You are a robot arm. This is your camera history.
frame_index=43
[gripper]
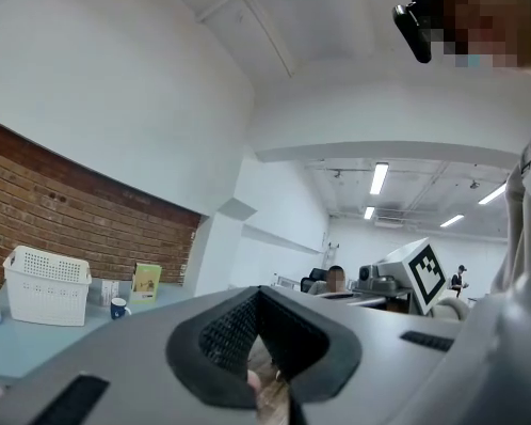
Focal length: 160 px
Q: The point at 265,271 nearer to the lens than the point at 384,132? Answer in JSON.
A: {"result": false}
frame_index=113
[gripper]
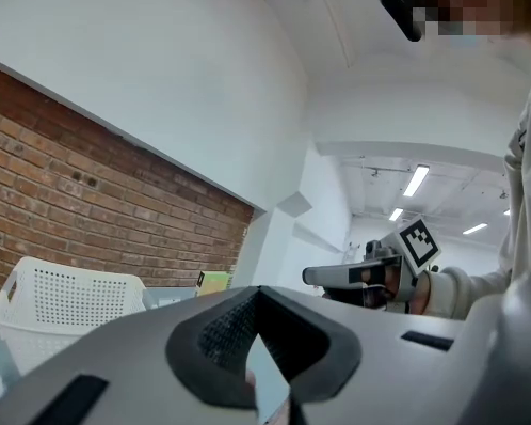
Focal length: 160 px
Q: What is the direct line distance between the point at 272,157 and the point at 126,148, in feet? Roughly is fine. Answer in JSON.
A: {"result_ft": 3}
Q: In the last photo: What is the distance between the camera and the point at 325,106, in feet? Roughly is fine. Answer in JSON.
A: {"result_ft": 5}
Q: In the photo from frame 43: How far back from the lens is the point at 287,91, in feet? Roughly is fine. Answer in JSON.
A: {"result_ft": 5}
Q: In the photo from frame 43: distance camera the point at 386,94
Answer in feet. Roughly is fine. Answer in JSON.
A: {"result_ft": 3}
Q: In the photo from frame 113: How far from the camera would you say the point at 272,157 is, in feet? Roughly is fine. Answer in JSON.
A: {"result_ft": 4}
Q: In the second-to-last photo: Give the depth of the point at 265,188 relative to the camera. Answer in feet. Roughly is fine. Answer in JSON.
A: {"result_ft": 7}
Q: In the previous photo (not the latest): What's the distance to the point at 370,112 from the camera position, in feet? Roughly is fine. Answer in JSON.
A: {"result_ft": 3}
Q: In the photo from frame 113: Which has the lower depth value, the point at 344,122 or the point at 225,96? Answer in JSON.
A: {"result": "point at 225,96"}
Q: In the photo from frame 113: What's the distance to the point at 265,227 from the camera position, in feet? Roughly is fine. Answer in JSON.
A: {"result_ft": 4}
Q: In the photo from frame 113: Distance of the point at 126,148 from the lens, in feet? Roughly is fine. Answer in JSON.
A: {"result_ft": 2}
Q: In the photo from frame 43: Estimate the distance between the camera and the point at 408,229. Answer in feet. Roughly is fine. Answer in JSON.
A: {"result_ft": 17}
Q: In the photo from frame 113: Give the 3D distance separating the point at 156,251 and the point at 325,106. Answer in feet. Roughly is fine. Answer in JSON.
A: {"result_ft": 6}
